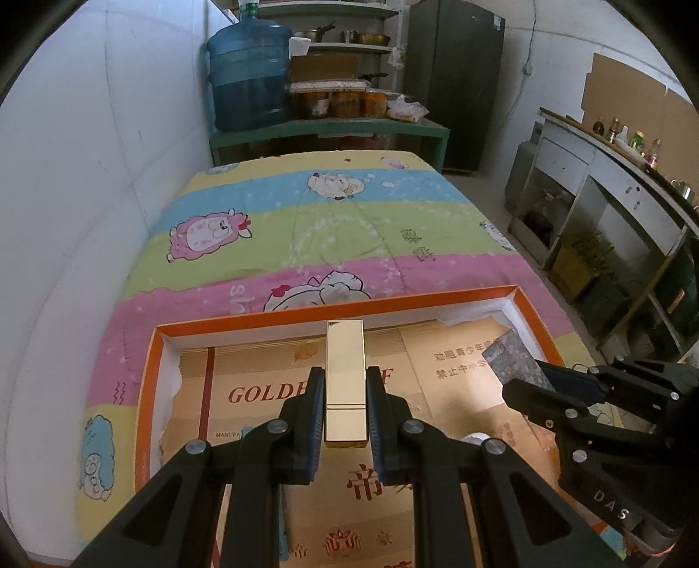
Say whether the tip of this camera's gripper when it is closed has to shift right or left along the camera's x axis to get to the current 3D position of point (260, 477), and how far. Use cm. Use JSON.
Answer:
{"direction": "left", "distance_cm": 2.2}

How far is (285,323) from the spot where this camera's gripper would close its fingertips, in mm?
71

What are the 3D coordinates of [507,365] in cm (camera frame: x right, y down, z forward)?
(9.4, 3.4, 13.2)

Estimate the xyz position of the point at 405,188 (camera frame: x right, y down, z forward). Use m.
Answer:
(0.093, -0.182, 0.385)

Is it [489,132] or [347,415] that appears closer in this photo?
[347,415]

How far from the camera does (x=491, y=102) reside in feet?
4.427

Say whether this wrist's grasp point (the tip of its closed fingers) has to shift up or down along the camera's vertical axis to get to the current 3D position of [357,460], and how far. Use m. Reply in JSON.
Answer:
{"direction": "down", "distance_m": 0.056}

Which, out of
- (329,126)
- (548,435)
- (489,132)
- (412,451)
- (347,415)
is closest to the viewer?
(412,451)

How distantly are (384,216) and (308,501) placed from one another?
1.009 ft

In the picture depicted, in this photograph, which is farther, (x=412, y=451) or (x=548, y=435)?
(x=548, y=435)

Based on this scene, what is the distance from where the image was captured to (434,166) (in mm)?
881

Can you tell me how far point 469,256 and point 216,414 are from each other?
287 millimetres

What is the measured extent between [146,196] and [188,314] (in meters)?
0.267

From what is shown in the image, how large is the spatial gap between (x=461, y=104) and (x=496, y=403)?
2.041m

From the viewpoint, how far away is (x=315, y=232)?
292 mm

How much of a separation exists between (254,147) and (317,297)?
4.458 feet

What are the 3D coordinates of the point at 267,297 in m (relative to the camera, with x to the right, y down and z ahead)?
(-0.068, -0.007, 0.225)

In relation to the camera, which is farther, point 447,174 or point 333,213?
point 447,174

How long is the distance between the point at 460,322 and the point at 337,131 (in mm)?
759

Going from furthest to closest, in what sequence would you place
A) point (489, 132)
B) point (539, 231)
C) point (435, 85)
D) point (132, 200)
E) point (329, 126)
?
point (489, 132)
point (435, 85)
point (539, 231)
point (329, 126)
point (132, 200)

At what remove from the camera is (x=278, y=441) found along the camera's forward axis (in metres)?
0.073

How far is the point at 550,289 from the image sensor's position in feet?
3.262

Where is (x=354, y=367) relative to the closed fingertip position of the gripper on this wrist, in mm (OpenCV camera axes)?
(4, -7, -15)

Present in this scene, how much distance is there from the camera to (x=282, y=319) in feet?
0.591

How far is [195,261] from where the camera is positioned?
26.0cm

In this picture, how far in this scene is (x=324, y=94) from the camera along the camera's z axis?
2.196ft

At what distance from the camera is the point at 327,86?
2.134 feet
